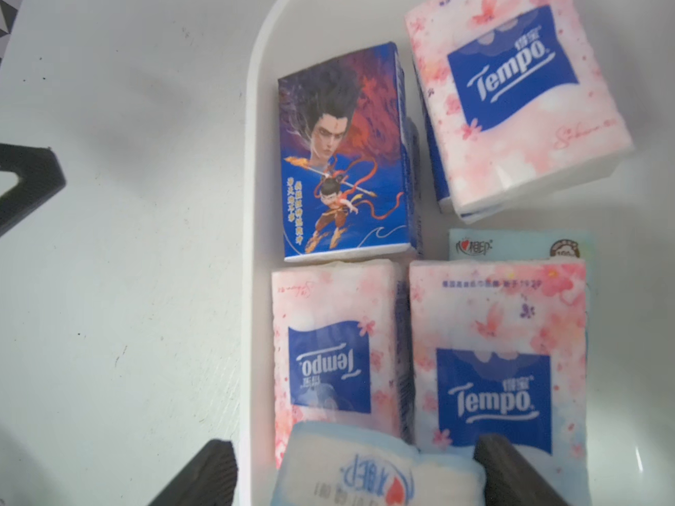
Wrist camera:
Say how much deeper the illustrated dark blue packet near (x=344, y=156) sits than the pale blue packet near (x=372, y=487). about 59 mm
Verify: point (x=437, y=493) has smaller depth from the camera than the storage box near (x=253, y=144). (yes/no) yes
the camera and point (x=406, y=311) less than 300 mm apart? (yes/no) yes
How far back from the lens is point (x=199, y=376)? about 210 mm
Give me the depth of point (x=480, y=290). about 114 mm
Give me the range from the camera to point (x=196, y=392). about 211 mm
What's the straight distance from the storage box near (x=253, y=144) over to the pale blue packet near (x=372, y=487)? about 121 mm
